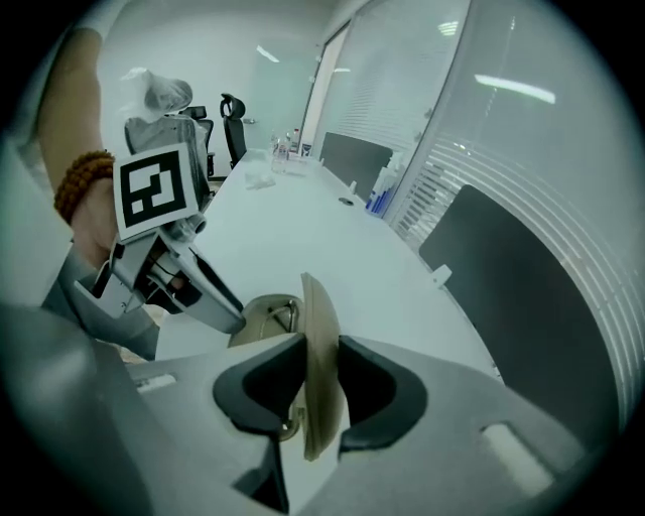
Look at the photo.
[request] From where the camera stands, is the point at (303, 220) or the point at (294, 146) closer?
[reply] The point at (303, 220) is in front.
[request] Depth check: is the point at (438, 290) in front of the point at (368, 331) from the camera's point of view? Reply YES or NO.
[reply] NO
[request] Tell me how far it is between the point at (294, 146) and the point at (438, 290). (in metres)
[reply] It's about 1.36 m.
[request] Tell me: the point at (377, 260) or the point at (244, 260), which is nearer the camera?
[reply] The point at (244, 260) is nearer the lens.
[request] Measure the point at (368, 331) to the point at (360, 320), straight line. (in metres)
[reply] That's roughly 0.02 m.
[request] Camera distance of the point at (360, 320)? (in metres)
[reply] 0.23 m from the camera.
